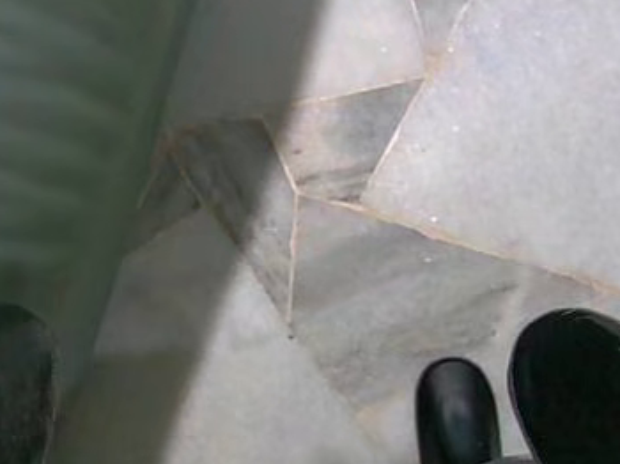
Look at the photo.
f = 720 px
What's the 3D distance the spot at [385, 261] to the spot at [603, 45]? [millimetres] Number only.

266

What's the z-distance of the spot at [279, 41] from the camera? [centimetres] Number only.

70.3

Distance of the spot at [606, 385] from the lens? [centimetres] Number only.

8.6

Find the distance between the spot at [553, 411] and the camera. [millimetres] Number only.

97

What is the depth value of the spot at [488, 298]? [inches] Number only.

26.5

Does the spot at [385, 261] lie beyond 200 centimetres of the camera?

nope

